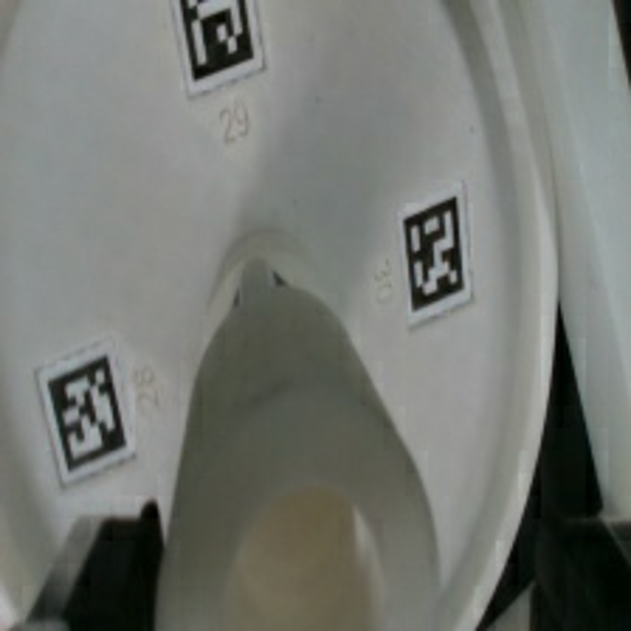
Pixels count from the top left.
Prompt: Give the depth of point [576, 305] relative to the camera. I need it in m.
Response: 0.16 m

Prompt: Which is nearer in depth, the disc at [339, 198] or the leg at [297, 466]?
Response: the leg

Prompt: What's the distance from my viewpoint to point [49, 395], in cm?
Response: 15 cm

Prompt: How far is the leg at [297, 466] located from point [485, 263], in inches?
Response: 5 in

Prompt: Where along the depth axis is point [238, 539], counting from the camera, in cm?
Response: 6 cm

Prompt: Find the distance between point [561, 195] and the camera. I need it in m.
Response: 0.16 m

